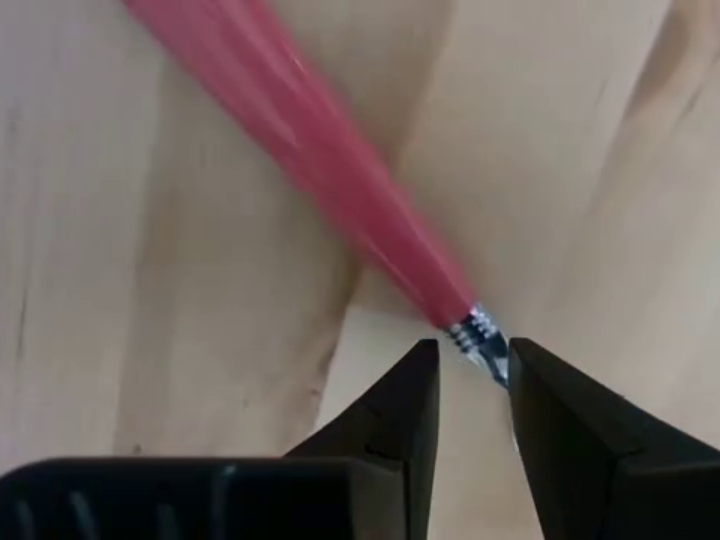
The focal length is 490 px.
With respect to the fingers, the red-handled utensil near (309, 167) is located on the left.
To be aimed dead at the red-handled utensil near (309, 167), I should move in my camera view up.
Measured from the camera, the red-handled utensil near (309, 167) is 9 centimeters away.
